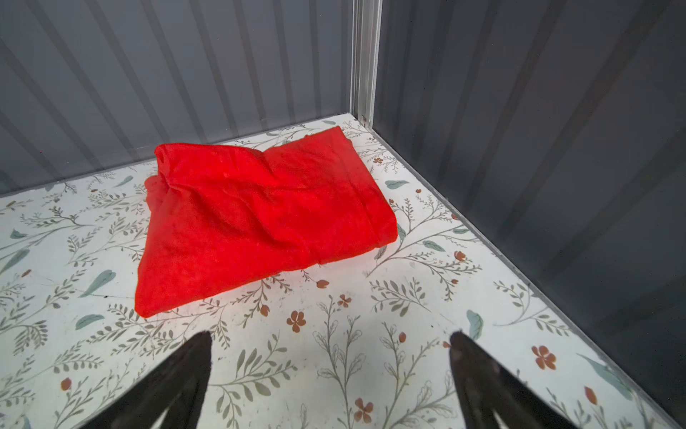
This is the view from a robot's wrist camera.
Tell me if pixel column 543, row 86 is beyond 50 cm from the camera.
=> Nope
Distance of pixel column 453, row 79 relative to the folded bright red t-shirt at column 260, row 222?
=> 28.2 cm
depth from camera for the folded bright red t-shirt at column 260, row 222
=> 25.1 cm
